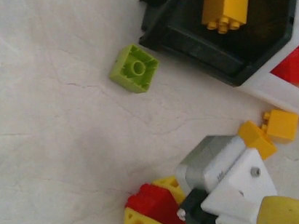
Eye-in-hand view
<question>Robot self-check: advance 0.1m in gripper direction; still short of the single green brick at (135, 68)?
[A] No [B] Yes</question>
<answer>[B] Yes</answer>
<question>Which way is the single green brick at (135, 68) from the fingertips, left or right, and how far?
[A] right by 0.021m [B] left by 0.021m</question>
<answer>[A] right by 0.021m</answer>
